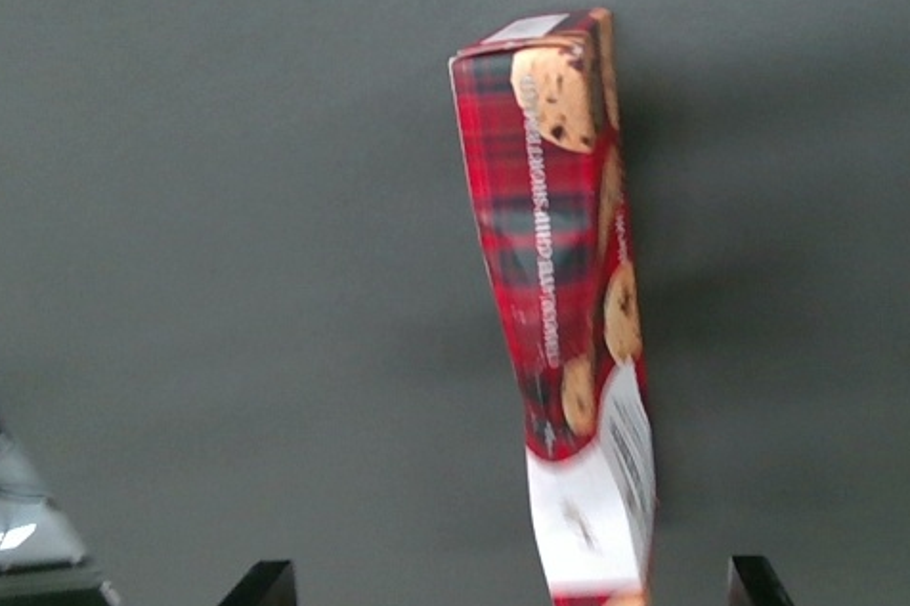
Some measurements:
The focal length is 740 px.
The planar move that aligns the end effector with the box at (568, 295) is 0.6 inches right and 1.8 inches up.
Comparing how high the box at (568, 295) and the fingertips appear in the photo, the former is higher.
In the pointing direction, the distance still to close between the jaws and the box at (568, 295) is 4.0 inches.
